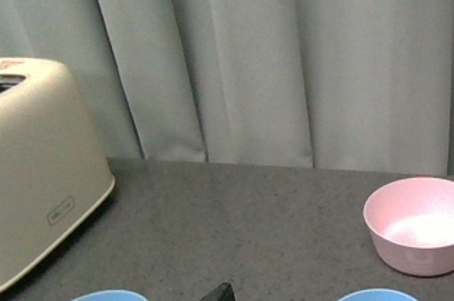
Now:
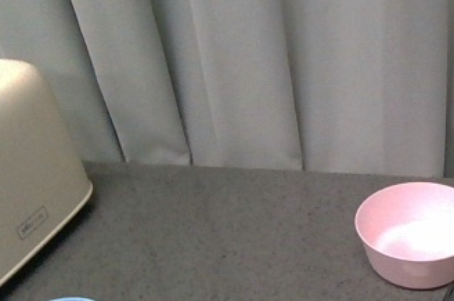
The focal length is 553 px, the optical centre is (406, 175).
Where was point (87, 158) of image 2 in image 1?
[109, 154]
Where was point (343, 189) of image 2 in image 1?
[352, 185]
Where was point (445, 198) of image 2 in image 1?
[448, 192]
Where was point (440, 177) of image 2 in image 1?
[444, 174]
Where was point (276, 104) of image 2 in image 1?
[289, 103]
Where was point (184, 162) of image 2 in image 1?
[200, 159]
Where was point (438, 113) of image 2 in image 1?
[442, 113]
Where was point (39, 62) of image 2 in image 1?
[68, 62]
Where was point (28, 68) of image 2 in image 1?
[60, 66]
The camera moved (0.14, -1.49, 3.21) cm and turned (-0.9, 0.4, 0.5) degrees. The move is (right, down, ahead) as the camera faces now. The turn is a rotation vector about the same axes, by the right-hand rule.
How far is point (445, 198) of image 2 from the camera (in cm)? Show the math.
Same point in image 1: (448, 192)
Lens distortion: small
Without the rotation = (448, 192) rotated by (0.9, -0.4, -0.5) degrees = (444, 183)
Parallax in y = 183 - 198 = -15 px
Pixels from centre = 183 - 175 = 8 px
Depth = (focal length × move down - pixels from centre × move ahead) / parallax = (553 × (-1.49) - 8 × 3.21) / (-15) = (-823.97 - 25.68) / (-15) = -849.65 / (-15) = 56.6 cm
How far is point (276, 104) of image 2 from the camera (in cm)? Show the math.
Same point in image 1: (289, 103)
Lens distortion: small
Without the rotation = (289, 103) rotated by (0.9, -0.4, -0.5) degrees = (284, 95)
Parallax in y = 95 - 104 = -9 px, too small to triangulate
Estimated depth ≈ 62.7 cm
